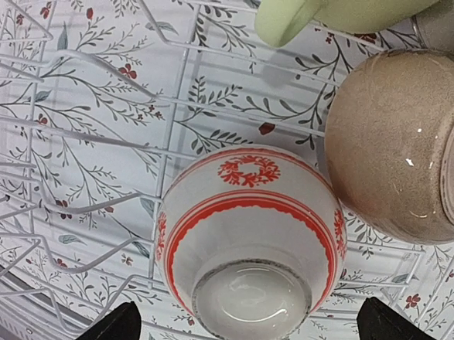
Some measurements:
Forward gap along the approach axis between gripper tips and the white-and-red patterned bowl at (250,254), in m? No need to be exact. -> Approximately 0.01 m.
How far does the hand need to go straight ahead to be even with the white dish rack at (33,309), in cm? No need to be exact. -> Approximately 7 cm.
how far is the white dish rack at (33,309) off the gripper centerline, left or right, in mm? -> 255 mm left.
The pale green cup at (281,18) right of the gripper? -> Yes.
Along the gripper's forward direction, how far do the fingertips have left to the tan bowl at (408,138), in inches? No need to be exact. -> Approximately 1 in.
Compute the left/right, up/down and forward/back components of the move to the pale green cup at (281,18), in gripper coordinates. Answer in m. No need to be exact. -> 0.01 m right, 0.11 m up, 0.03 m forward.
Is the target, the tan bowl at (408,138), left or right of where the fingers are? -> Right.
